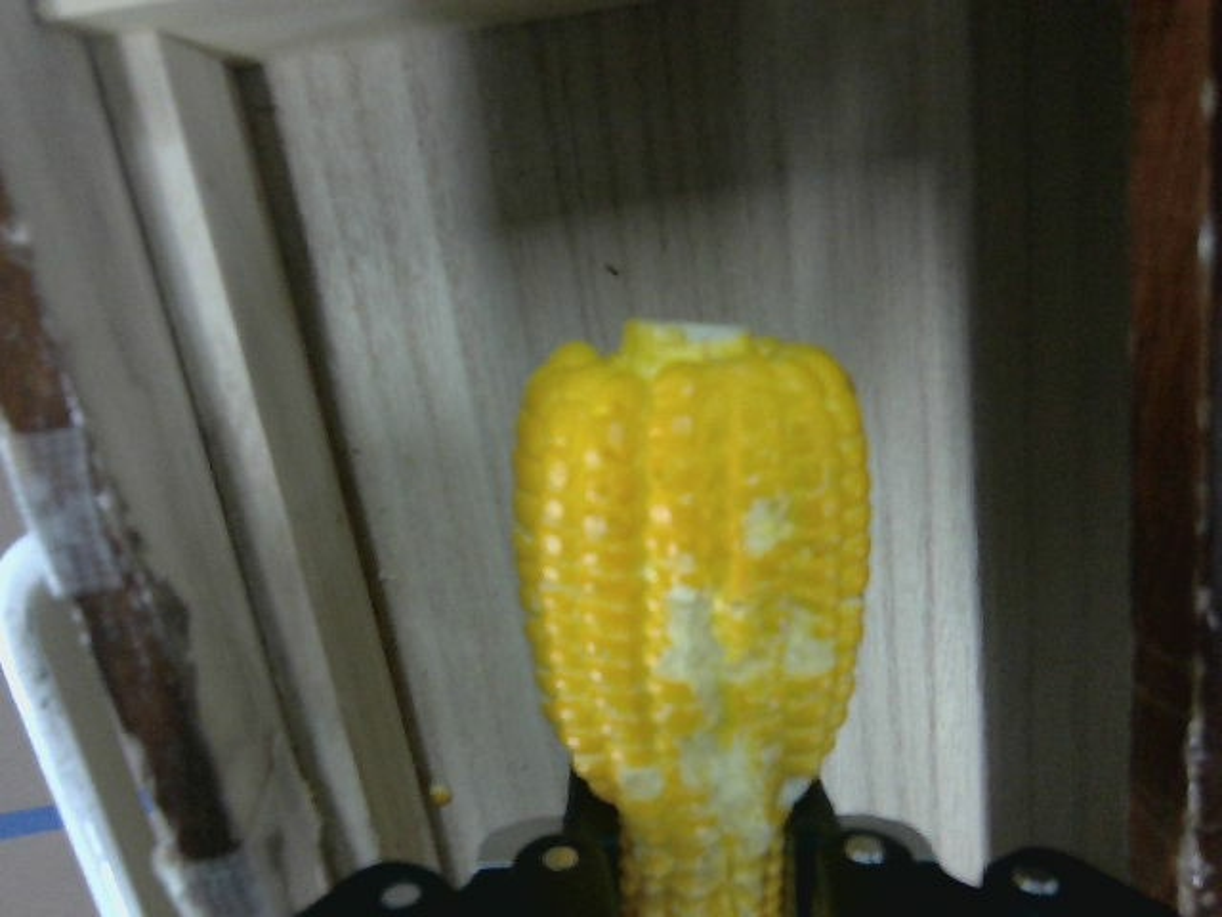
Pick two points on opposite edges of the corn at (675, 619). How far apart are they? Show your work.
Actual span ~ 4.5 cm
Edge pixels: (527, 619), (860, 619)
Span in pixels = 860 - 527 = 333 px
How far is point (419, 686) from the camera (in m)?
0.22
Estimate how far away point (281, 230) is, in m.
0.18
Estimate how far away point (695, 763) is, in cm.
11.9
